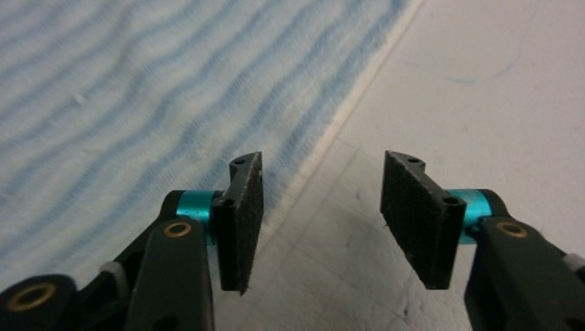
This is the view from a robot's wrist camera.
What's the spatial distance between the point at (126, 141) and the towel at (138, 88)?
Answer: 0.029 m
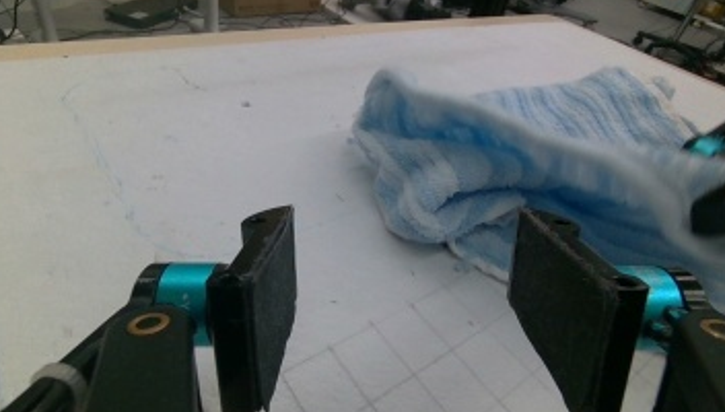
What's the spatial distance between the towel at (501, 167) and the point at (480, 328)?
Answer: 0.075 m
